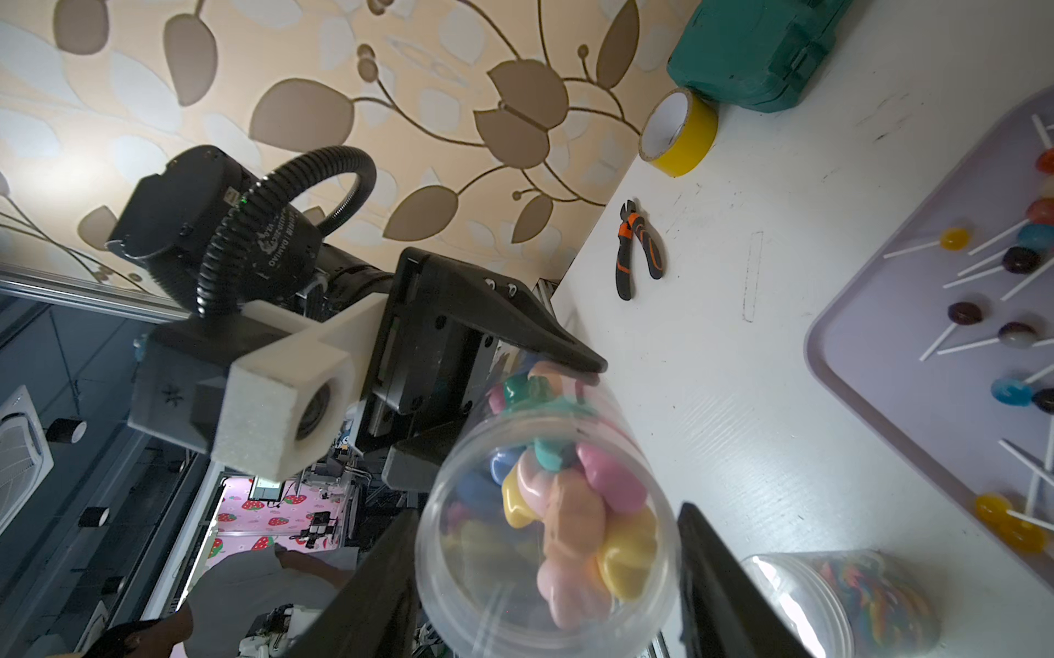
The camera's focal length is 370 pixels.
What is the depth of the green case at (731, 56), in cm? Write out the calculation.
Real size ≈ 16.3 cm
Edges: (671, 56), (825, 56)
Size in the image = 825 − 671 = 154 px
Distance from the camera = focal length × real size ÷ size in the image = 370 × 16.3 ÷ 154 = 39.2 cm
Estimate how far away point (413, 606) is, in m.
0.090
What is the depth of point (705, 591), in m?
0.074
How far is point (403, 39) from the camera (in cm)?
50.9
